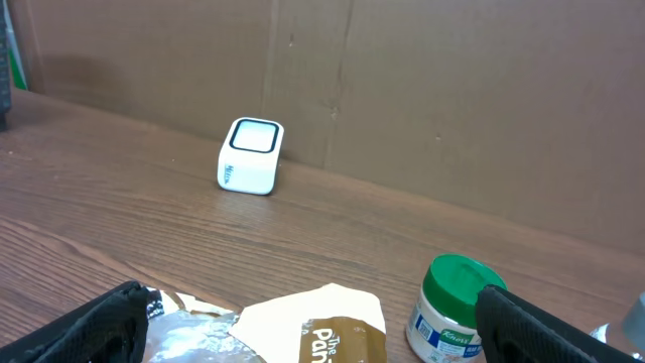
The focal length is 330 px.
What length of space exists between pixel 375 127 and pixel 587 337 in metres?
0.548

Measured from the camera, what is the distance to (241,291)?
1.096 ft

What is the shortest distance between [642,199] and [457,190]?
26.9cm

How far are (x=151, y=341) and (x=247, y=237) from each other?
7.93 inches

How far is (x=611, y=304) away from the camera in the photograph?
409 mm

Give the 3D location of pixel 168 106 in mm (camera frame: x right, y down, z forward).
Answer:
(-336, -163, 725)

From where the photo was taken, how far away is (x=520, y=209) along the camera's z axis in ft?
1.861

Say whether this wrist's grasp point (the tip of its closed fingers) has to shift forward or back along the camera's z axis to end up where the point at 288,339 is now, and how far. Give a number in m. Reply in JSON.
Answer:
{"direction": "forward", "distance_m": 0.127}

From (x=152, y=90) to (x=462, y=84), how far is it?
63.6 cm

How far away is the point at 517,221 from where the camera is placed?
57.5cm

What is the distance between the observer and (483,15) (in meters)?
0.485

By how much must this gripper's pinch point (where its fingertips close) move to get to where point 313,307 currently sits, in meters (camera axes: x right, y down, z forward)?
(-0.004, 0.061, 0.151)

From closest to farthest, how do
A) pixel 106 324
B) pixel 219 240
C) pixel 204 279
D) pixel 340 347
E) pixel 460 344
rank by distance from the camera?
pixel 106 324 < pixel 340 347 < pixel 460 344 < pixel 204 279 < pixel 219 240

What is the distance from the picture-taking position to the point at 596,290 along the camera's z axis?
430mm

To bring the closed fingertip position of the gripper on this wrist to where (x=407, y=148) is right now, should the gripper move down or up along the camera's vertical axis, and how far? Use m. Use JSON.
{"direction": "up", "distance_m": 0.091}

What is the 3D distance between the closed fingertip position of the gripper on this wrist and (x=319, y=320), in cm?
15.4

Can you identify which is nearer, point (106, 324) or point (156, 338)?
point (106, 324)

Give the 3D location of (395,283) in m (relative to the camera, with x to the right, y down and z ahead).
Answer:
(0.089, 0.121, 0.381)

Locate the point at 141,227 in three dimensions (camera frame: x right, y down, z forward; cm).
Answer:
(-22.1, 5.9, 40.3)

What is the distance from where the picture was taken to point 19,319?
271mm

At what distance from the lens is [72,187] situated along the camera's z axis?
0.458 m

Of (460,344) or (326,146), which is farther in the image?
(326,146)

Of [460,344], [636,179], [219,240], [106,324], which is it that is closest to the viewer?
[106,324]

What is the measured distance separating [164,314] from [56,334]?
224mm

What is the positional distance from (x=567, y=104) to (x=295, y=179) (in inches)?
17.58

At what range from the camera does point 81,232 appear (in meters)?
0.377

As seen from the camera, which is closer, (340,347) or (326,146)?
(340,347)
